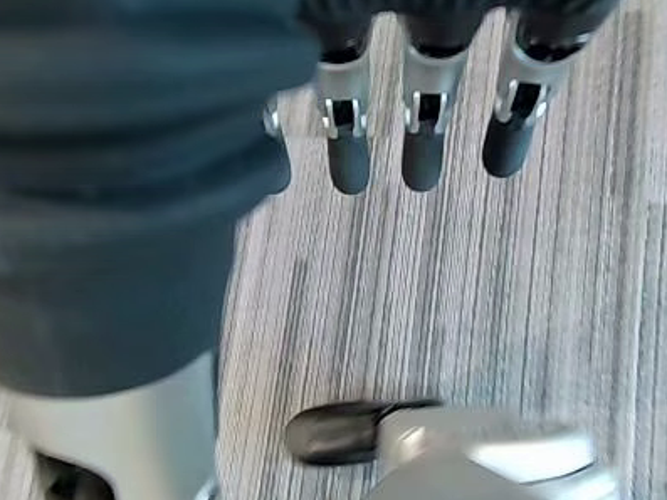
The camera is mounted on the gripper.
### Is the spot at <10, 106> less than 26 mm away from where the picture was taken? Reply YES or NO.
NO.

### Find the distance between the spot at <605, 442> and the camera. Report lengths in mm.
536 mm.

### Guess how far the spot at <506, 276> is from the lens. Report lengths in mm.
592 mm.

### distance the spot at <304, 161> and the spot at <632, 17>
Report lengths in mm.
408 mm.

